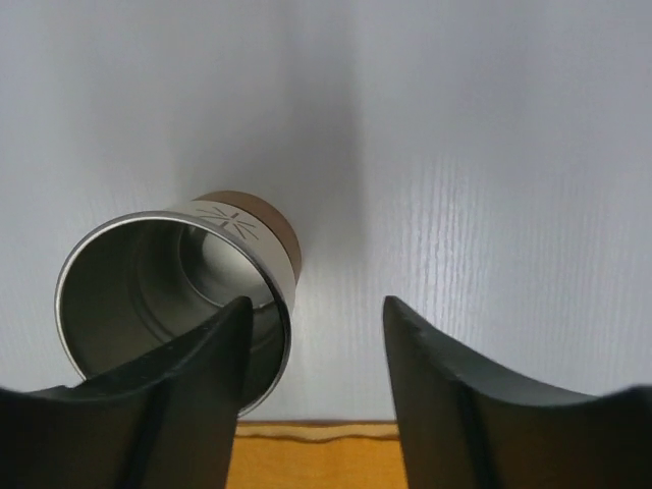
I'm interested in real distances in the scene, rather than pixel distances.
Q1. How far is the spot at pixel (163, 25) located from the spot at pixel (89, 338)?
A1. approx. 140 millimetres

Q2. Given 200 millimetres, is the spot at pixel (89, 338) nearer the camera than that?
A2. yes

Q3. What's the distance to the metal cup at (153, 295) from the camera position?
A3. approx. 178 millimetres

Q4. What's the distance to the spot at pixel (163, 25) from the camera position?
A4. approx. 180 millimetres

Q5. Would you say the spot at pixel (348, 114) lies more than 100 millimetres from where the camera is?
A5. yes

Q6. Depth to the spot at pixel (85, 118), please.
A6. approx. 193 millimetres

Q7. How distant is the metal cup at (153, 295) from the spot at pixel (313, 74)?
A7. approx. 124 millimetres

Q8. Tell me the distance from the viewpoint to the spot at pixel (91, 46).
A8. approx. 184 millimetres

